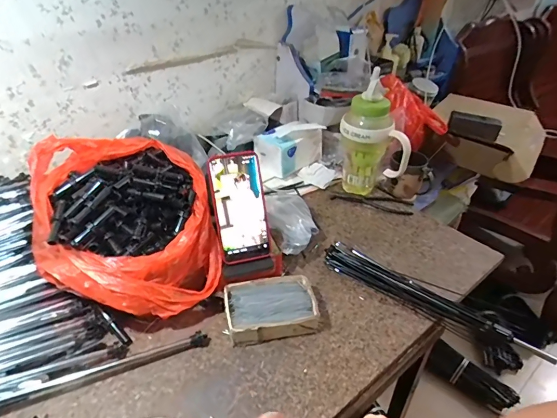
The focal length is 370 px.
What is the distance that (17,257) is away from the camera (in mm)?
568

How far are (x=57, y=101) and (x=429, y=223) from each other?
764mm

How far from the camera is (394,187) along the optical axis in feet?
2.987

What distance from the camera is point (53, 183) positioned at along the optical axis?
0.559 meters

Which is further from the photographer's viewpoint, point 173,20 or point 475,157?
point 475,157

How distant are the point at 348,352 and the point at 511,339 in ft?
0.754

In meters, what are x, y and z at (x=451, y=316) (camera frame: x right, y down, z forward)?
(0.263, 0.164, 0.568)

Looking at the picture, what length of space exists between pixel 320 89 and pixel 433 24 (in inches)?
26.94

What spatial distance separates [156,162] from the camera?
23.35 inches

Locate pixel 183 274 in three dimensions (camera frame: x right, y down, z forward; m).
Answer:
(-0.138, 0.095, 0.539)

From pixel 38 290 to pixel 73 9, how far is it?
1.568 feet

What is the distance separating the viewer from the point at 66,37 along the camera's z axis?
66.1 centimetres

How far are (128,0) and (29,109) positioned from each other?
27.2 cm

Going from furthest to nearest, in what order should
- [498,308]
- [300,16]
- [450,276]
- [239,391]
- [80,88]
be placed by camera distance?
[498,308] > [300,16] > [80,88] > [450,276] > [239,391]

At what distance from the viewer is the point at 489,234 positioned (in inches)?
58.76

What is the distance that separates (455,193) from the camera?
50.20 inches

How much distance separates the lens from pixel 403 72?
4.234 feet

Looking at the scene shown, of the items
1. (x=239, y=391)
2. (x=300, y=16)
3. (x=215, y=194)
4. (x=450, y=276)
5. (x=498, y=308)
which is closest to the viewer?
(x=239, y=391)

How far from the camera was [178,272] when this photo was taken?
1.750 ft

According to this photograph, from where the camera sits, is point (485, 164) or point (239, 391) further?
point (485, 164)

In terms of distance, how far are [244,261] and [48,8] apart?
1.761 feet

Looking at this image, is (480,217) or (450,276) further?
(480,217)

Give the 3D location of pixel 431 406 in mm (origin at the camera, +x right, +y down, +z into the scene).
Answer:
(516, 664, 1257)
